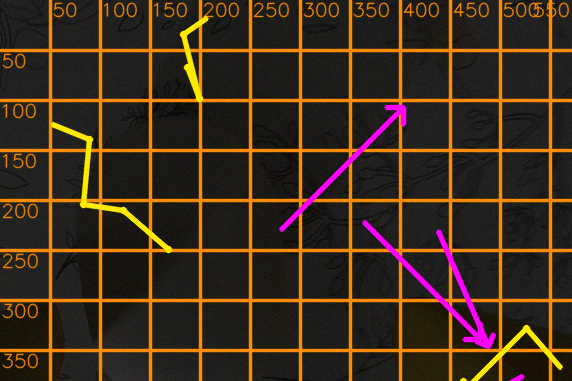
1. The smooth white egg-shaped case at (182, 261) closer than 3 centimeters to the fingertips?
Yes.
